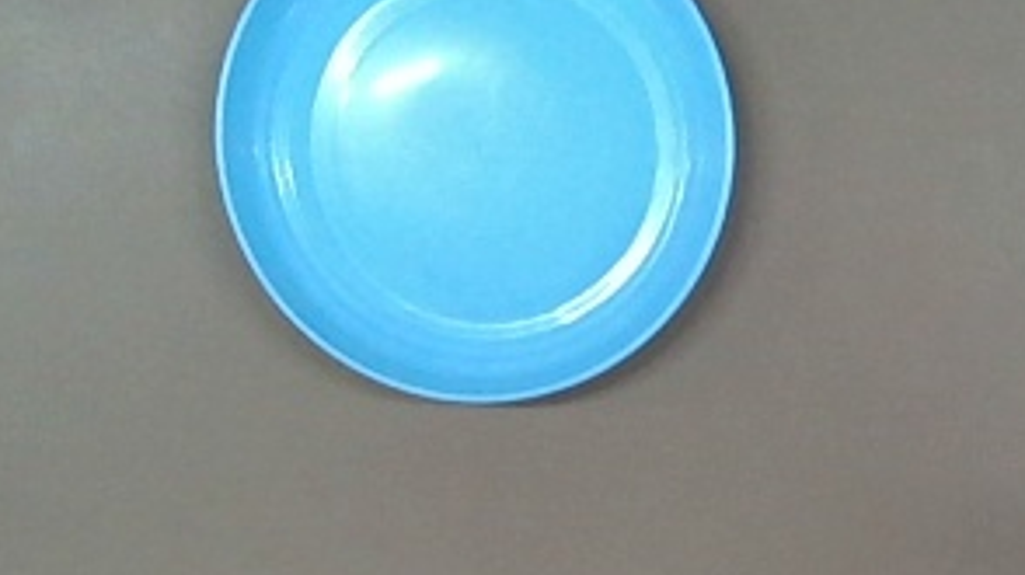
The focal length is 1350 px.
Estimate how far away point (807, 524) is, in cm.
56.9
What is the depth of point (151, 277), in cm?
54.8
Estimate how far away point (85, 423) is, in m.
0.559
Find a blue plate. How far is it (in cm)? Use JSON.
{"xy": [479, 134], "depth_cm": 53.4}
